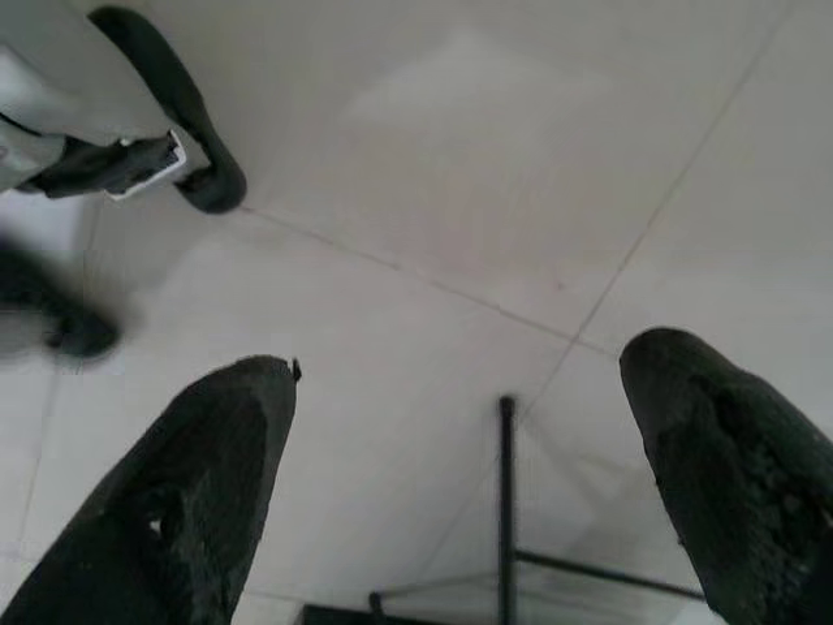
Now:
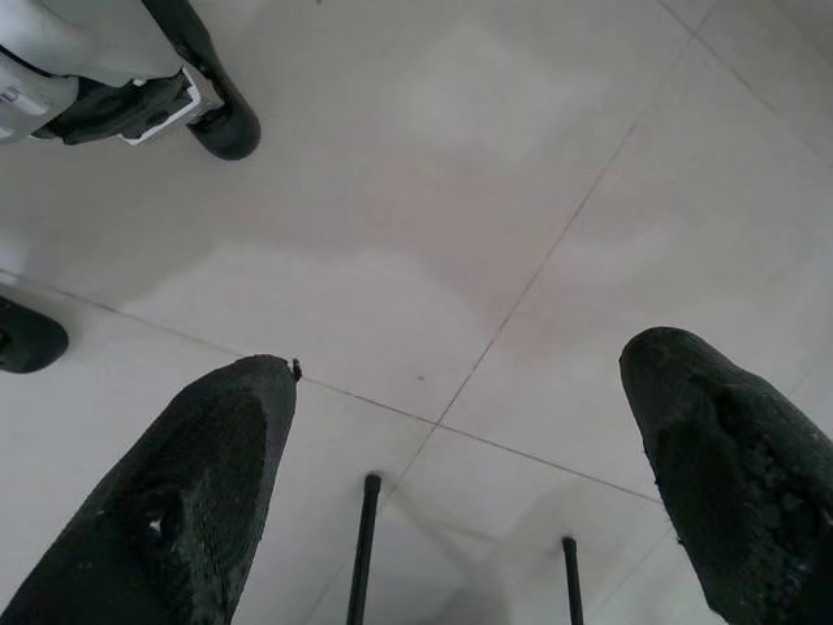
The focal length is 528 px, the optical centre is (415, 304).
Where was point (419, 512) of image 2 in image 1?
[552, 440]
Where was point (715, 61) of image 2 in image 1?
out of view
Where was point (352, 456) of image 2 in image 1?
[487, 378]
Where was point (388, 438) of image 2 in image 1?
[524, 358]
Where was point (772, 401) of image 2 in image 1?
on the gripper
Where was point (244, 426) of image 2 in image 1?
on the gripper
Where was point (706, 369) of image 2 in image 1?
on the gripper
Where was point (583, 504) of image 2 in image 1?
hidden
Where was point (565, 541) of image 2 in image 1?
hidden
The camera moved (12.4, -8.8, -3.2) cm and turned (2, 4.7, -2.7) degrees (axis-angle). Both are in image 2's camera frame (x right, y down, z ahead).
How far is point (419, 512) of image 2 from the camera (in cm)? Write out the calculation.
Same point in image 1: (552, 440)
Lens distortion: small
Corrected for the turn = (552, 440) rotated by (-2, -4.7, 2.7) degrees = (501, 463)
Disparity in x = 501 - 419 = 82 px
Pixels from centre = 501 - 415 = 86 px
Depth = (focal length * move right - pixels from centre * move ahead) / disparity = (528 * 12.4 - 86 * (-3.2)) / 82 = (6547.2 - (-275.2)) / 82 = 6822.4 / 82 = 83.2 cm
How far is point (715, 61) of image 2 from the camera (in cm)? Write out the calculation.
Same point in image 1: out of view, so can't triangulate
Depth: about 67.2 cm
